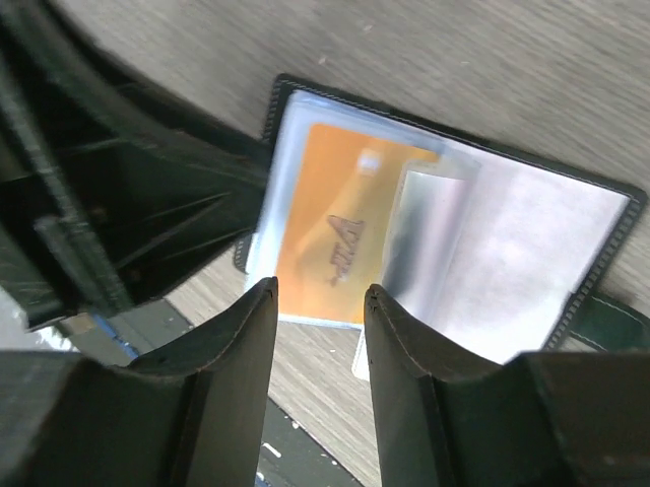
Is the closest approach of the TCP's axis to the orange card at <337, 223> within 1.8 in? Yes
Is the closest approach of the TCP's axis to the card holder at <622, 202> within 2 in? No
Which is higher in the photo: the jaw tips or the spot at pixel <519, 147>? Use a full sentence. The spot at pixel <519, 147> is higher in the photo.
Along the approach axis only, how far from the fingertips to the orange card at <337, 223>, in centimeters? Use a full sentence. Along the gripper's pointing direction, the orange card at <337, 223> lies ahead of the fingertips by 1.5 cm.
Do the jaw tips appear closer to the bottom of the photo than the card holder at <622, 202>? Yes.
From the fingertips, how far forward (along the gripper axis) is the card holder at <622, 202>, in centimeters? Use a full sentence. The approach depth from the fingertips to the card holder at <622, 202> is about 1.8 cm.
